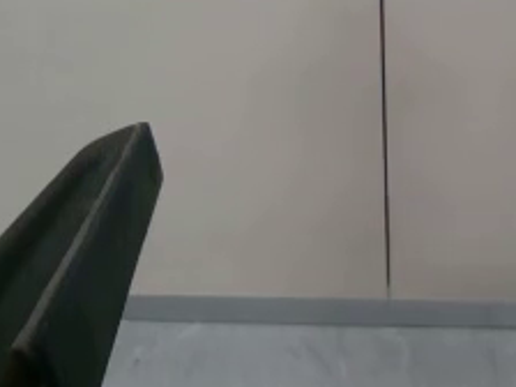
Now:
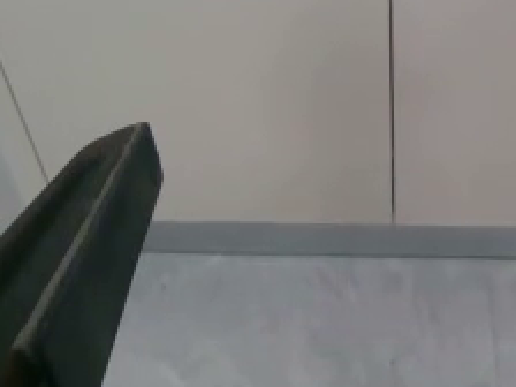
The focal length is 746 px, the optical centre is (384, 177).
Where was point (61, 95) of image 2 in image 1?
[14, 165]
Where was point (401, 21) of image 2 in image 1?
[396, 89]
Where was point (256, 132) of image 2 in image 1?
[235, 204]
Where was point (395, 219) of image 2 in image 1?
[388, 294]
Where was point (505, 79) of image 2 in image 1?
[513, 150]
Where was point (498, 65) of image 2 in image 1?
[506, 135]
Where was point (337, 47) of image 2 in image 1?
[323, 115]
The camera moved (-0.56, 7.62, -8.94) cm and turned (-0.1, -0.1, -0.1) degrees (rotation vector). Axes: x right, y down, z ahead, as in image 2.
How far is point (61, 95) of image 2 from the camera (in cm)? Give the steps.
Match in image 1: (14, 165)
Lens distortion: small
Corrected for the turn = (14, 165) rotated by (0.1, 0.1, 0.1) degrees = (16, 163)
Disparity in y = 163 − 95 = 68 px
Pixels from centre = 163 − 177 = -14 px
Depth = (focal length × move down − pixels from centre × move ahead) / disparity = (746 × 7.62 − (-14) × (-8.94)) / 68 = (5684.52 − 125.16) / 68 = 5559.36 / 68 = 81.8 cm
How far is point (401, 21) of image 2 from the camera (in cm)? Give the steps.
Match in image 1: (396, 89)
Lens distortion: small
Corrected for the turn = (396, 89) rotated by (0.1, 0.1, 0.1) degrees = (397, 88)
Disparity in y = 88 − 21 = 67 px
Pixels from centre = 88 − 177 = -89 px
Depth = (focal length × move down − pixels from centre × move ahead) / disparity = (746 × 7.62 − (-89) × (-8.94)) / 67 = (5684.52 − 795.66) / 67 = 4888.86 / 67 = 73.0 cm
